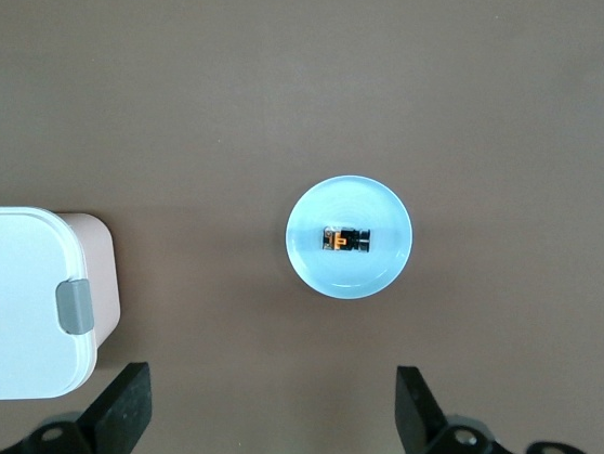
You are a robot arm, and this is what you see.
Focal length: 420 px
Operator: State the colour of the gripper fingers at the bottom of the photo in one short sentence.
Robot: The gripper fingers are black.
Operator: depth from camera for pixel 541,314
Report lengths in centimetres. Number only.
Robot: 64.5
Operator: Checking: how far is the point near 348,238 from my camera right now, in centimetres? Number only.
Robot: 60.3
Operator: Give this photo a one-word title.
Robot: Tabletop
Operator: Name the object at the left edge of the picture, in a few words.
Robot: A lidded plastic container
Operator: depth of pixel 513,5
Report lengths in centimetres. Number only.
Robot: 56.9
